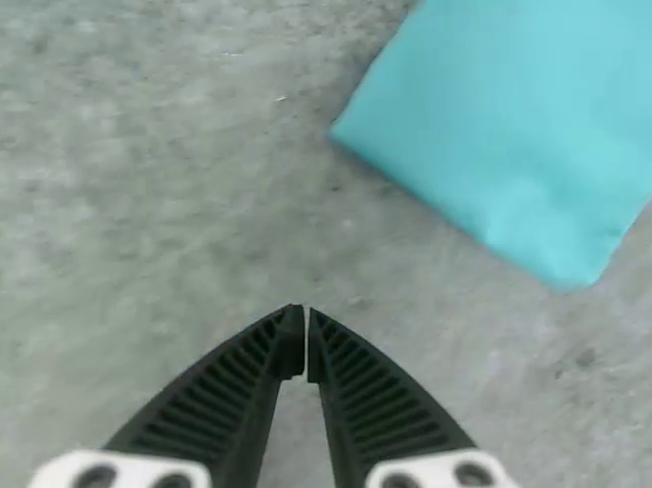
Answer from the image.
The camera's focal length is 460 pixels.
- the spot at pixel (615,432) depth from viewpoint: 265 millimetres
- the spot at pixel (291,116) depth from viewpoint: 231 millimetres
- the spot at pixel (297,58) depth from viewpoint: 229 millimetres
- the spot at pixel (103,63) depth from viewpoint: 218 millimetres
- the spot at pixel (124,220) depth from viewpoint: 225 millimetres
- the spot at pixel (96,291) depth from viewpoint: 225 millimetres
